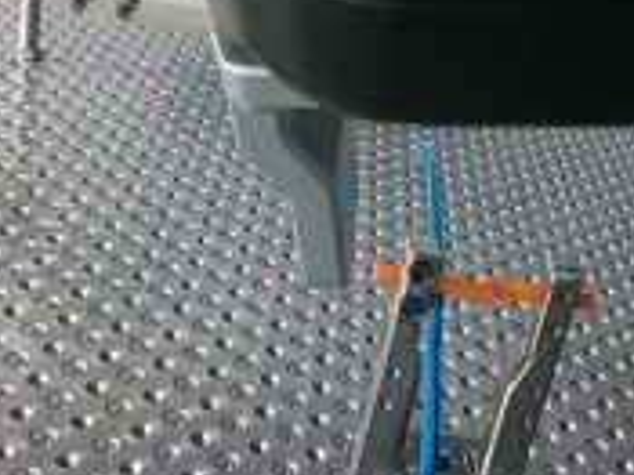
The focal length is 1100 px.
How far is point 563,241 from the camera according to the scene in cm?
58.3

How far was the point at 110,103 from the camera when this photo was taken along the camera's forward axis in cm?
64.0

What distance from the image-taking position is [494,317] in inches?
19.68

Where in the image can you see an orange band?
[490,288]

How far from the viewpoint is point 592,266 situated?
562 millimetres

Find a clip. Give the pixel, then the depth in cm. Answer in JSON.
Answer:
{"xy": [393, 397], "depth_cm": 19.5}

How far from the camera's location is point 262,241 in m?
0.527

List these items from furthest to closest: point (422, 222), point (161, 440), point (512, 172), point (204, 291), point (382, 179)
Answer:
point (512, 172) > point (382, 179) > point (422, 222) > point (204, 291) > point (161, 440)

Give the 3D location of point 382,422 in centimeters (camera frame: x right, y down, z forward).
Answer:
(1.2, 3.3, 19.8)

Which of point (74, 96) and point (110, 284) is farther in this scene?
point (74, 96)

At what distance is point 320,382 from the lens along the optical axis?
0.433m

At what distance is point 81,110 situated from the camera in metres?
0.623

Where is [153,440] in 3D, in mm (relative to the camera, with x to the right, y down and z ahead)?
(-55, 69, 388)

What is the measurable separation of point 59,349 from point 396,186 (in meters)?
0.238

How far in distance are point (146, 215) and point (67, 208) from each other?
0.115 ft

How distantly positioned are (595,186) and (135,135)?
0.273 metres

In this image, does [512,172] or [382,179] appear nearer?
[382,179]

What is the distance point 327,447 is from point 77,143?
0.256 metres

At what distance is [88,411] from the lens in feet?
1.305
